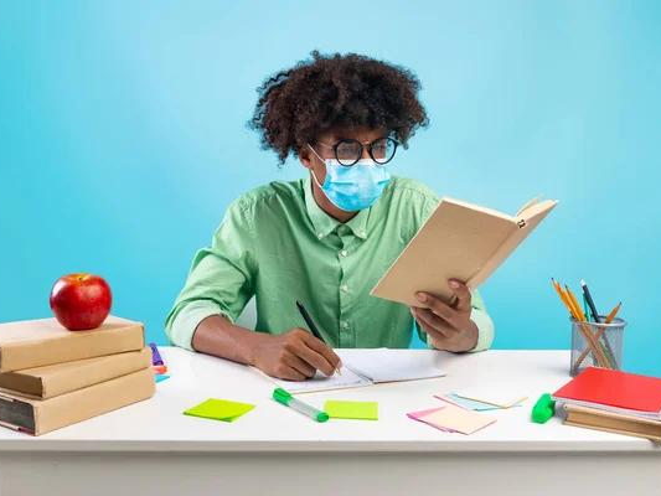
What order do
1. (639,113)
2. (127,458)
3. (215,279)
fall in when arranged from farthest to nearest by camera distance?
(639,113), (215,279), (127,458)

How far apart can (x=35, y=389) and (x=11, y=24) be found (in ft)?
7.61

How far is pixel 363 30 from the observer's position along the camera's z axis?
3156mm

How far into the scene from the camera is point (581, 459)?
3.75 ft

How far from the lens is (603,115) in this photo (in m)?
3.07

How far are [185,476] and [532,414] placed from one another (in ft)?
1.91

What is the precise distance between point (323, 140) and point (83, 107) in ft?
5.14

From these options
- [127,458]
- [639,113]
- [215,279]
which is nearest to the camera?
[127,458]

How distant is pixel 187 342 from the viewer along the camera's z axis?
1662 mm

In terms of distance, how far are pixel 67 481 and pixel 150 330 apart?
212cm

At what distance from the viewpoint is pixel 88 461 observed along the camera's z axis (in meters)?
1.13

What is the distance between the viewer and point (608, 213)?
10.3 ft

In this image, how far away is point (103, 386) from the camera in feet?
3.99

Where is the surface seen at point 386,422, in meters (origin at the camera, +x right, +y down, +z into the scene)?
(0.09, 0.29, 1.19)

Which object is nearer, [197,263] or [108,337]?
[108,337]

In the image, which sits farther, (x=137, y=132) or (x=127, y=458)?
(x=137, y=132)

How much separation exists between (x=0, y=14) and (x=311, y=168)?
178 cm

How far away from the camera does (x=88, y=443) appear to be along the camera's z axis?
3.63 ft

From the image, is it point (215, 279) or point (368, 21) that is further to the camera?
point (368, 21)

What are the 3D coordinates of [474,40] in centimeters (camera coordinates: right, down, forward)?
(63, -90, 310)

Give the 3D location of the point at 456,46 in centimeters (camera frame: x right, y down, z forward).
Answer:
(55, -88, 312)

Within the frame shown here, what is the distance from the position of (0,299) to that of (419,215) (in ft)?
6.75

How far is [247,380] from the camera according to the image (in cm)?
143
